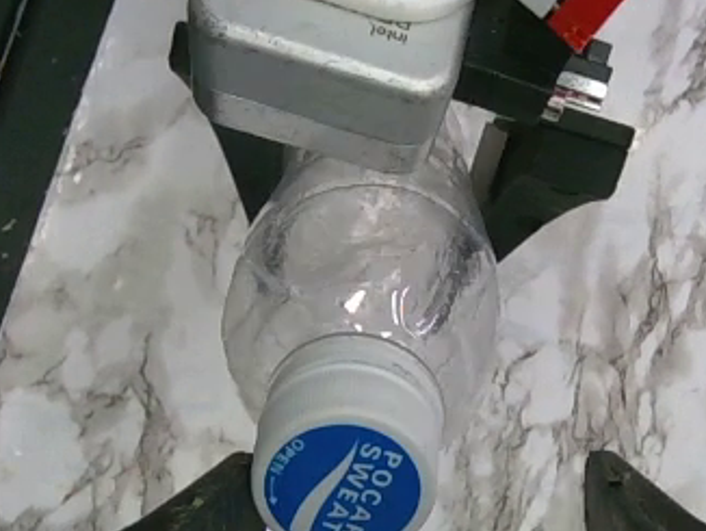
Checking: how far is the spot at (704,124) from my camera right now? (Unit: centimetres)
That's 47.0 centimetres.

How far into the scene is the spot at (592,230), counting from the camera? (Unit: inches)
Close to 17.7 inches.

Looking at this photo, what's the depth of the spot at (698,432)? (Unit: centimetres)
Around 44.7 centimetres.

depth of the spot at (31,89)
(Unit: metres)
The depth is 0.416 metres.

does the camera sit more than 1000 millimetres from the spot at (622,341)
No.

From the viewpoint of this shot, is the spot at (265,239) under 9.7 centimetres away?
No.

